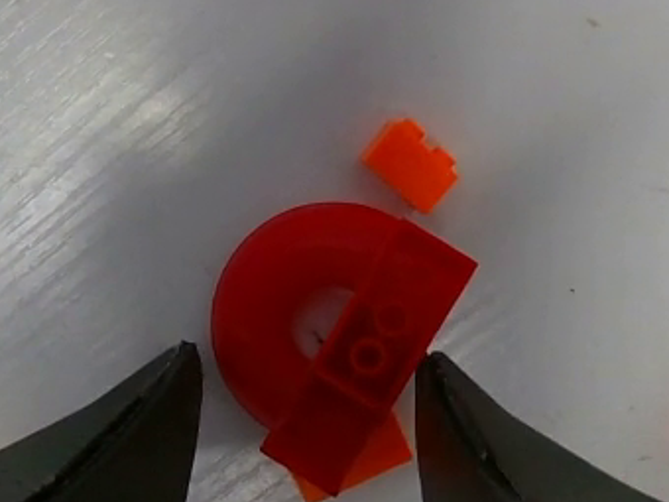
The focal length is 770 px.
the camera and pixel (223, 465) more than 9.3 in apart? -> no
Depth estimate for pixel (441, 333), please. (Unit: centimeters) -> Estimated at 15.6 cm.
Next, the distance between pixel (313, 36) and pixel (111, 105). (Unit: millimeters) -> It comes to 39 mm.
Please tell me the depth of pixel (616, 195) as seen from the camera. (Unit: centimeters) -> I'd estimate 15.4 cm.
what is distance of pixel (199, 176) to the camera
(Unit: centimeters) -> Its depth is about 14.4 cm.
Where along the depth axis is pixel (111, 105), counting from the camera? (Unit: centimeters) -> Close to 14.0 cm.
